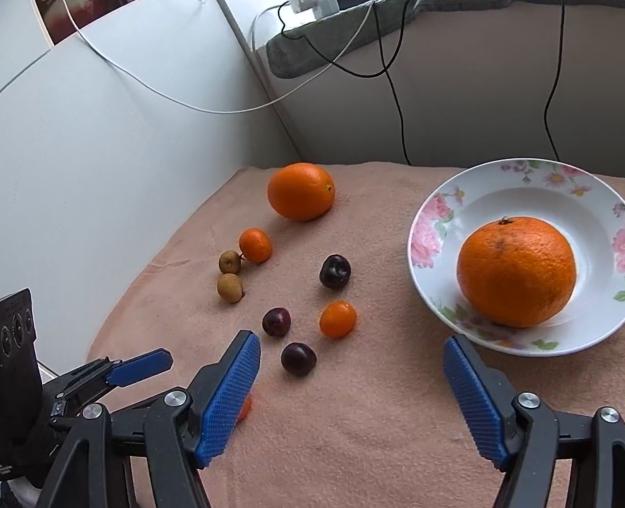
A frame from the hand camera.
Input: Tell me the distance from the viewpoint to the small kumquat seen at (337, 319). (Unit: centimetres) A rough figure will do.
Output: Roughly 21 centimetres.
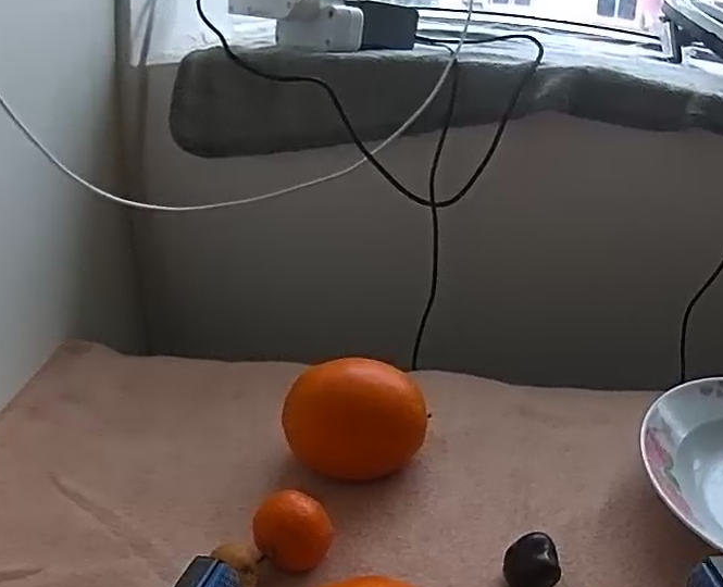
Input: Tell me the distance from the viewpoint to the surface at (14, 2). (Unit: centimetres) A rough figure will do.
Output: Roughly 36 centimetres.
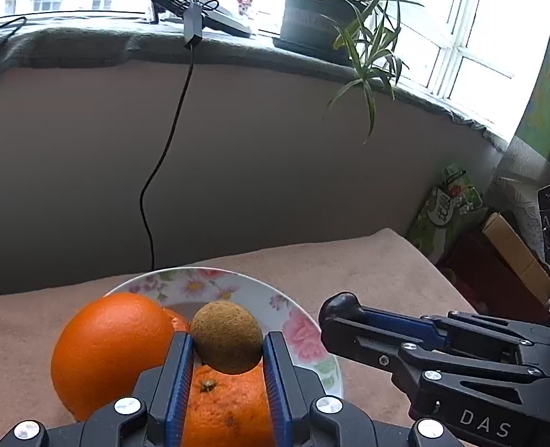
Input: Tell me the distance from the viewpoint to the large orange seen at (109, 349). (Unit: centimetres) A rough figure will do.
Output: Roughly 13 centimetres.
